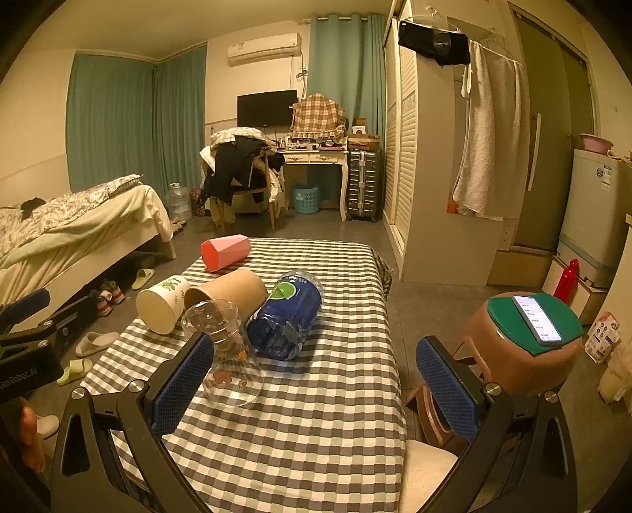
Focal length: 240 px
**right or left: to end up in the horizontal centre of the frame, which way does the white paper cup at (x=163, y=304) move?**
right

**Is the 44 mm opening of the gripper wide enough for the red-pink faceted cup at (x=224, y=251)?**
no

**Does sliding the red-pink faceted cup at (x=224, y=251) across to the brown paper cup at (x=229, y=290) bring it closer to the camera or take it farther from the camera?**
closer

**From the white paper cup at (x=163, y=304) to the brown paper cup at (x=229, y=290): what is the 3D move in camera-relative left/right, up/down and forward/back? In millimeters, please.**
right 102 mm, up 23 mm and back 4 mm

